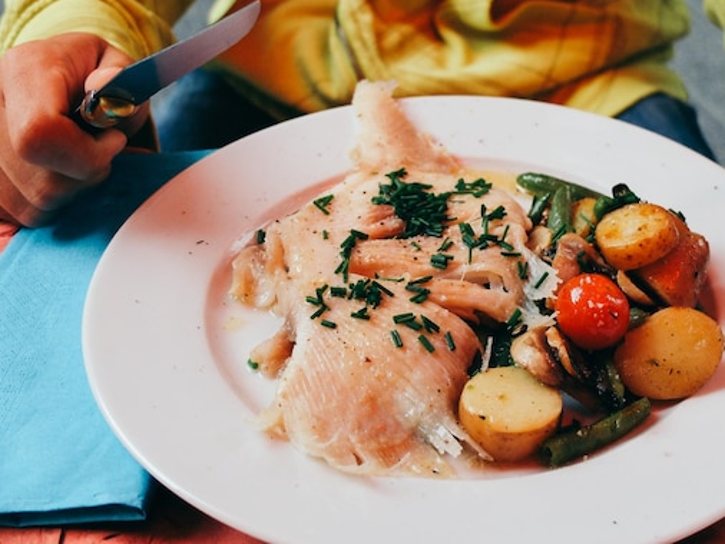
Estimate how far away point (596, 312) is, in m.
0.426
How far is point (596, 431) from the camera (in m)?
0.408
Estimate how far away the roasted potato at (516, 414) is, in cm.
40.5
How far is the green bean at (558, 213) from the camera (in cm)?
51.9
